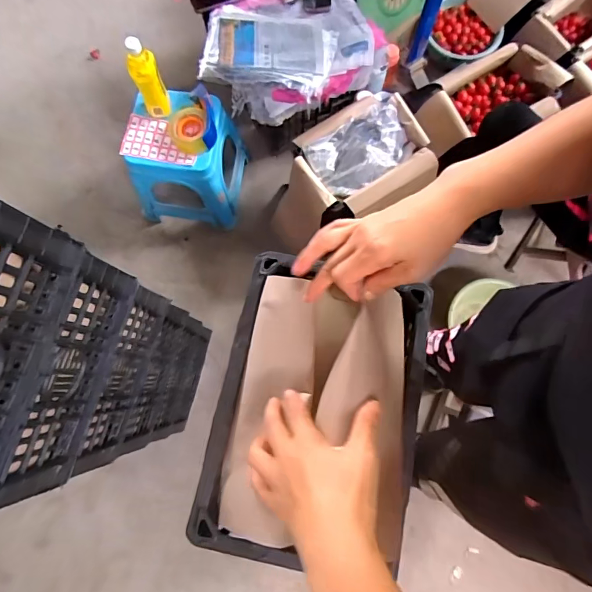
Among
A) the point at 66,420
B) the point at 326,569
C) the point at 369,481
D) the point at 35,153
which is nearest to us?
the point at 326,569

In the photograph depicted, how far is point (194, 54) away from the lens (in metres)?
1.450

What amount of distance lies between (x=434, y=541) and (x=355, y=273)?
43.43 inches

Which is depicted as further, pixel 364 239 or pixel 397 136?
pixel 397 136

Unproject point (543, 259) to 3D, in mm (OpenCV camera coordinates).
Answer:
(761, -110, 1253)

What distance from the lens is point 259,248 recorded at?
4.470 ft

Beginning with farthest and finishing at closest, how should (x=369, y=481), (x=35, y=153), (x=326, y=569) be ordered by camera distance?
(x=35, y=153) → (x=369, y=481) → (x=326, y=569)

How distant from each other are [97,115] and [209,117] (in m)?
0.558

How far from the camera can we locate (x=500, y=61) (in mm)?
1175

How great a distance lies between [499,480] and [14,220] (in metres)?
0.519

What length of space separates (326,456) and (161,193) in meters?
1.213

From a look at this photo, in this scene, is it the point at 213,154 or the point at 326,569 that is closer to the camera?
the point at 326,569

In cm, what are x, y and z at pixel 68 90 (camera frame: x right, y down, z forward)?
(-78.1, -70.5, 140.2)

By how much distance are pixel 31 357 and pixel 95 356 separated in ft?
0.486

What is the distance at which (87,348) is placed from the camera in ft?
1.820

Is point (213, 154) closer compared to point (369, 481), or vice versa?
point (369, 481)

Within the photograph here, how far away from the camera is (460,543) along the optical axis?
112.7cm

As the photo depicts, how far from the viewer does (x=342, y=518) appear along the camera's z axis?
0.282 m

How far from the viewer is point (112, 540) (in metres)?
1.138

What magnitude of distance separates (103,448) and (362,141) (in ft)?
2.946

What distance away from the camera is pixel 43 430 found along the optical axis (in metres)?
0.504

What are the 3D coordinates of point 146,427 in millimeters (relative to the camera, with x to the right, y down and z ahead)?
(-317, 278, 857)

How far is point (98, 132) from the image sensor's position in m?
1.375
